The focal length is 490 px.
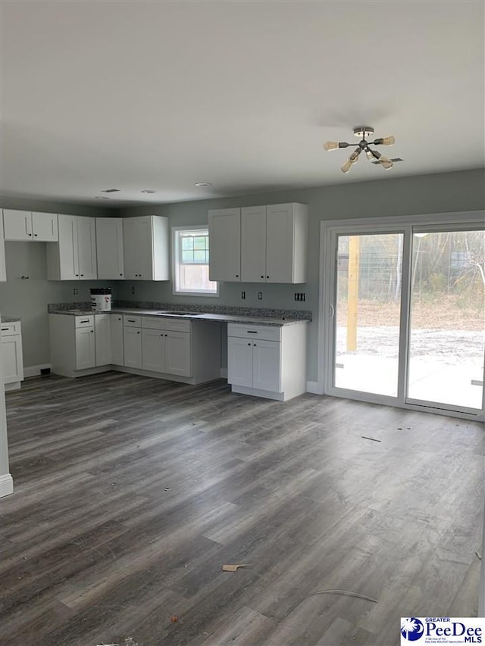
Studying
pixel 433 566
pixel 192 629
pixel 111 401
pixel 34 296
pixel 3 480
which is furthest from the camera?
pixel 34 296

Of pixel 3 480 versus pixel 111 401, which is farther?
pixel 111 401

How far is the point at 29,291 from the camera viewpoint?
23.1 feet

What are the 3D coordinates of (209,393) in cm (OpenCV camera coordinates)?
(-41, 89, 615)

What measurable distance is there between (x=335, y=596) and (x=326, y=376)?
3715 mm

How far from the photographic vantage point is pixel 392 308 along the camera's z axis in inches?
213

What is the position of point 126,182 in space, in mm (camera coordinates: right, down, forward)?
(-1316, -1586, 5527)

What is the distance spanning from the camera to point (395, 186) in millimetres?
5227

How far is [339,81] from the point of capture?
8.32 feet

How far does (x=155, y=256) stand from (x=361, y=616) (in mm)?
5848

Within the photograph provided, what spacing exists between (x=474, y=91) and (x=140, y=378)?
553 cm

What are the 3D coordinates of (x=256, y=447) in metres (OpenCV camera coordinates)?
(0.12, 1.09, 4.29)

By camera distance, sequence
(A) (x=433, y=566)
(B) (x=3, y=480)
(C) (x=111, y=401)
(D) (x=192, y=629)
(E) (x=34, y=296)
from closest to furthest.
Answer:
(D) (x=192, y=629) < (A) (x=433, y=566) < (B) (x=3, y=480) < (C) (x=111, y=401) < (E) (x=34, y=296)

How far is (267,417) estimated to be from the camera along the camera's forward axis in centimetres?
512

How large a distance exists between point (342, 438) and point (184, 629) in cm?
264

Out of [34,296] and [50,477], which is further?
[34,296]

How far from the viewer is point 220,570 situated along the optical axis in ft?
8.39

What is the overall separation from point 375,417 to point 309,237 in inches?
89.0

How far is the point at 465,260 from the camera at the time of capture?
16.1ft

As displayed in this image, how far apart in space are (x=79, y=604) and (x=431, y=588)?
170 centimetres

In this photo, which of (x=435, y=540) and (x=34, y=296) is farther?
(x=34, y=296)

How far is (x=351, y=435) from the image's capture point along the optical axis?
4.56 metres

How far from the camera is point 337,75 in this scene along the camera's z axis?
2.46 metres
